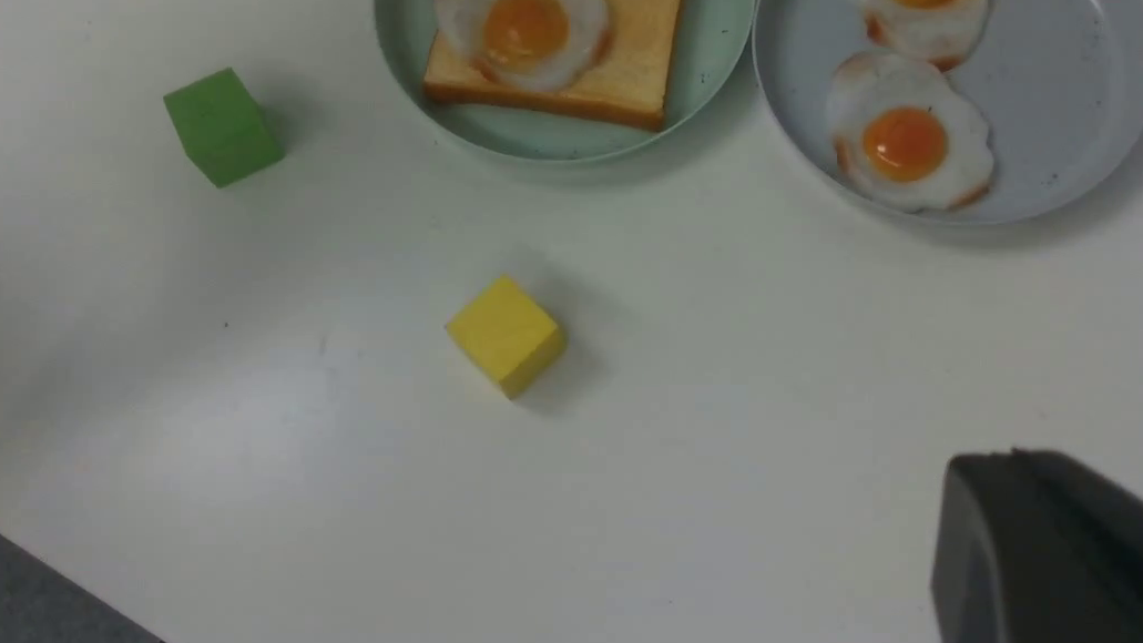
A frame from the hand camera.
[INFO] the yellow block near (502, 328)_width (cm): 4.3
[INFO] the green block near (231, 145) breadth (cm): 3.8
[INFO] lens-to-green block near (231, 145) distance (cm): 46.1
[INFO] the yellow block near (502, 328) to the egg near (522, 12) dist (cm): 15.9
